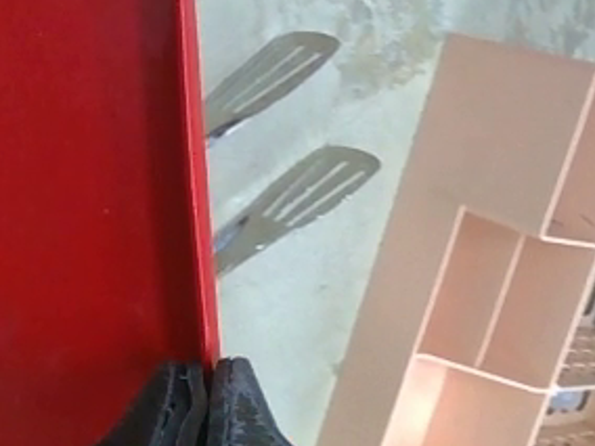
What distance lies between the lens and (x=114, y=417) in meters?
0.15

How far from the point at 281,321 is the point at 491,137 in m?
0.14

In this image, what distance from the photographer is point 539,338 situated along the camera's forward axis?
48.2cm

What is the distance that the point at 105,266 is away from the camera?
0.15 metres

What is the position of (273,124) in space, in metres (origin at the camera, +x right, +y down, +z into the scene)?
(-0.011, -0.045, 0.408)

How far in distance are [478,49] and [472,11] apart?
0.03 m

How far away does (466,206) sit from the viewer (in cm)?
45.3

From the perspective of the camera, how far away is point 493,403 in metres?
0.50

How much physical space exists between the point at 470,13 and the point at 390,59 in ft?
0.20

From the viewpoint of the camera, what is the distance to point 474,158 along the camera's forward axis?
451 mm

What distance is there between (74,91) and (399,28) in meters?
0.32

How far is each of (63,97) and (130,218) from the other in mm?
23

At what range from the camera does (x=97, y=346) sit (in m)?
0.15

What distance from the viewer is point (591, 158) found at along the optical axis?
0.47 metres

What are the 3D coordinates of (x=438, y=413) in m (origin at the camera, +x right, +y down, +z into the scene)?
(0.081, 0.110, 0.522)

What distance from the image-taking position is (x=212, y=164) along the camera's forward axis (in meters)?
0.40

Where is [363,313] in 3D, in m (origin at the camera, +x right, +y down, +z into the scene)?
(0.035, 0.049, 0.492)
